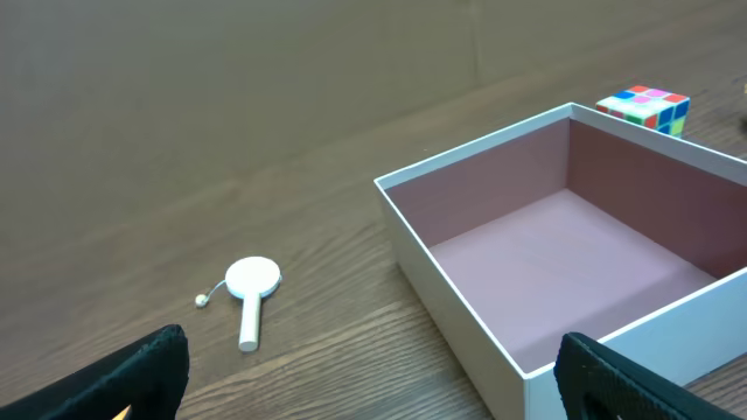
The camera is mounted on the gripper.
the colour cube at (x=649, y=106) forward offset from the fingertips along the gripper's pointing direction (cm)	29.6
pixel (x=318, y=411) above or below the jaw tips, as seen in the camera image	below
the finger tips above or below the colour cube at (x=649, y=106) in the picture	below
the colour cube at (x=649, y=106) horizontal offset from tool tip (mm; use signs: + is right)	263
